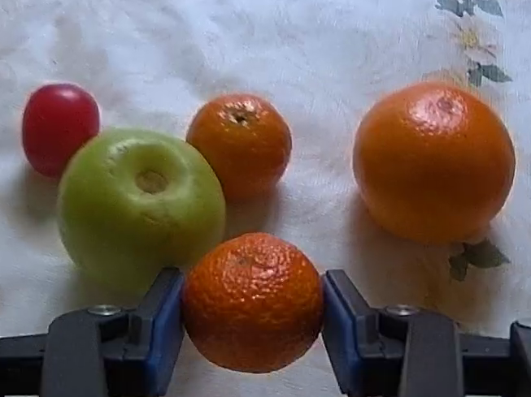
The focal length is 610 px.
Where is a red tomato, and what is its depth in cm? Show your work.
Pixel: (62, 115)
Opposite edges: (26, 157), (84, 91)
Span in the image = √((84 − 26)² + (157 − 91)²) = 88 px
Physical span ≈ 3.2 cm
Depth = focal length × physical span / span in the image = 610 × 3.2 / 88 = 22.2 cm
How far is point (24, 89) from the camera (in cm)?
24.0
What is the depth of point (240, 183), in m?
0.198
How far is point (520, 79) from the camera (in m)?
0.255
